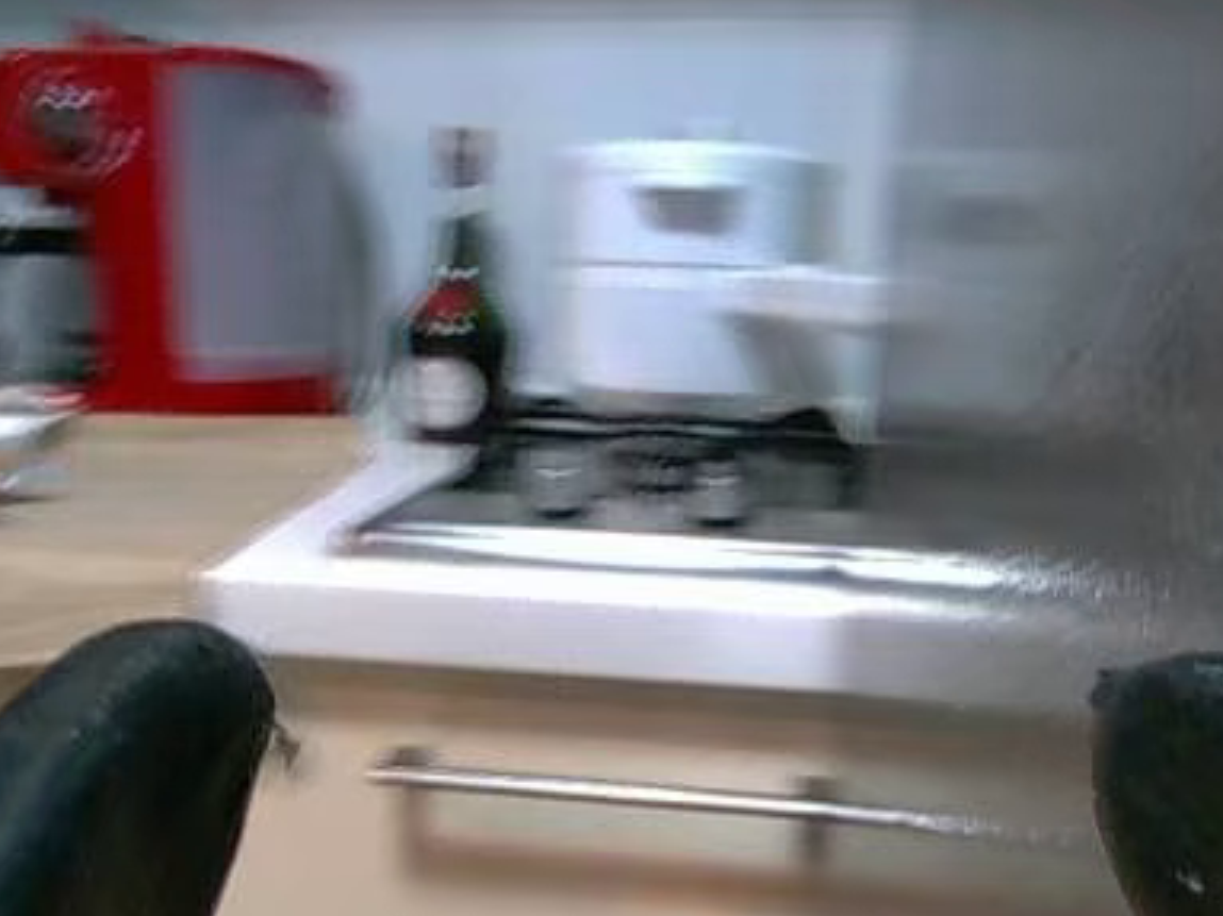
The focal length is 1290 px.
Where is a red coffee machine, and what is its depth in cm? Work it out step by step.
Position in the image: (186, 164)
Opposite edges: (148, 408), (161, 45)
Span in the image = sqrt((161 - 148)^2 + (408 - 45)^2) = 363 px
Real span ≈ 24.2 cm
Depth = focal length * real span / span in the image = 1290 * 24.2 / 363 = 86.0 cm
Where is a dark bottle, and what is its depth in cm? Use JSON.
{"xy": [448, 375], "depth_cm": 97.3}
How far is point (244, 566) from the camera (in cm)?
56.7
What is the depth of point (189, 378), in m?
0.903
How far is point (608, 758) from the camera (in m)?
0.559
